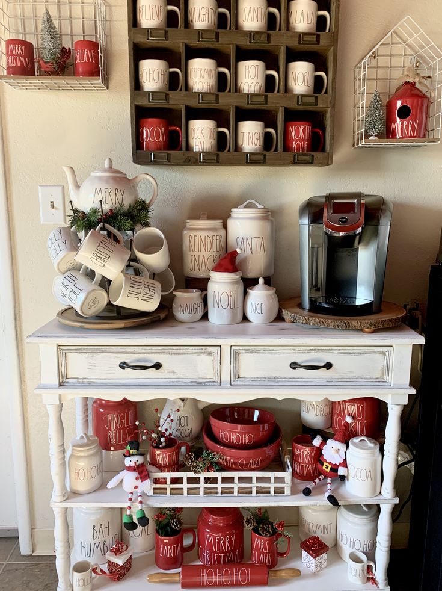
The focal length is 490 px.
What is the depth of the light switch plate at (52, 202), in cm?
153.4
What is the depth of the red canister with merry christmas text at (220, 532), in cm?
144.4
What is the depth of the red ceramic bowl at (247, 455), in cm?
139.6
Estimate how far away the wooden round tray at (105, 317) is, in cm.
128.4
